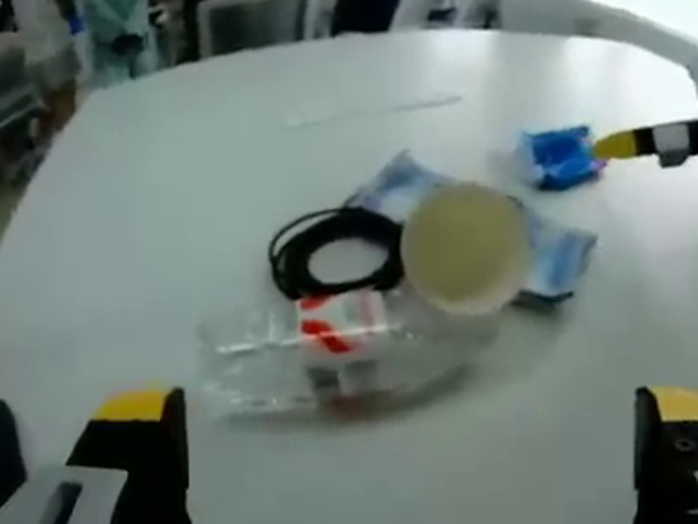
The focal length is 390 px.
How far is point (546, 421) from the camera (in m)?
0.205
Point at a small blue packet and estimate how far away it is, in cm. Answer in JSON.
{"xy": [557, 159], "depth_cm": 43.5}
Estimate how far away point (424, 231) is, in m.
0.202
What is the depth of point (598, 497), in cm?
16.2
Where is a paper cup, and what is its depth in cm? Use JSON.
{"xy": [462, 241], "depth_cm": 20.3}
